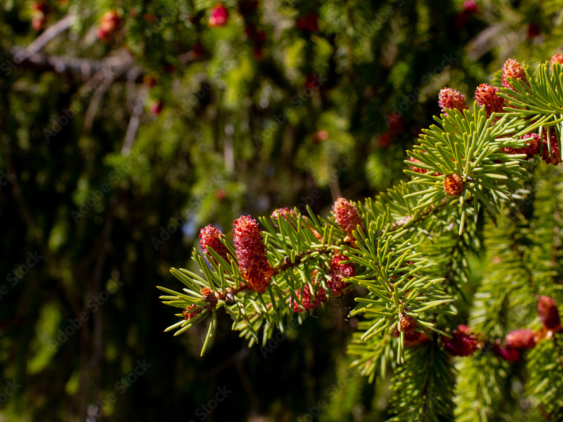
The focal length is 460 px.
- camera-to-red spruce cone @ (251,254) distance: 14.4 cm
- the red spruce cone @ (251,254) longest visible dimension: 2.5 cm
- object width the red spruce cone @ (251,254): 0.9 cm
